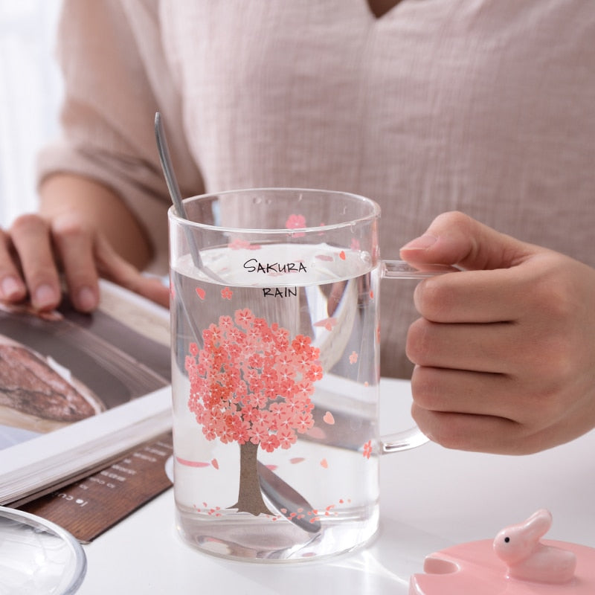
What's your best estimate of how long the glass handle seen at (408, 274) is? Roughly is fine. 3 inches
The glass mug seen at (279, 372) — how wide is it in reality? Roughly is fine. 3 inches
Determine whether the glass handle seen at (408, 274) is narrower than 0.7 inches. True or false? false
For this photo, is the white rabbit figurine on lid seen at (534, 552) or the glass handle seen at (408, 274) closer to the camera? the white rabbit figurine on lid
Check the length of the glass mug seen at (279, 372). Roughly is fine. 5 inches
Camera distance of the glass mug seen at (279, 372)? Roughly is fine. 17 inches
